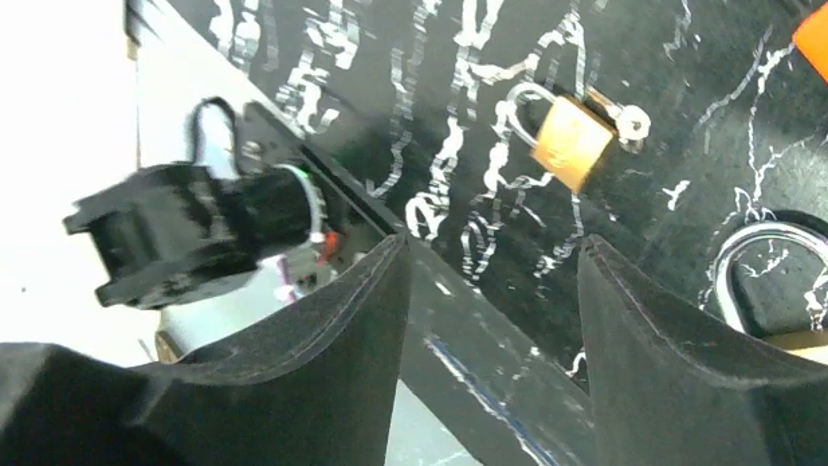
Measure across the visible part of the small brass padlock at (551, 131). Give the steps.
True size ≈ 3.6 cm
Edges: (533, 157), (576, 100)
Size in the image = √((576 - 533)² + (157 - 100)²) = 71 px
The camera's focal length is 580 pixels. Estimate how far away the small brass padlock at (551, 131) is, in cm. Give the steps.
Distance from the camera = focal length · true size / size in the image = 580 · 3.6 / 71 = 29.4 cm
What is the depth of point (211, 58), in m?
0.503
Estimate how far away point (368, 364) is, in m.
0.100
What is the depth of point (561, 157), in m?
0.280
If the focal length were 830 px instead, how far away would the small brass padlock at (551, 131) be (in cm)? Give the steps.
Distance from the camera = focal length · true size / size in the image = 830 · 3.6 / 71 = 42.1 cm
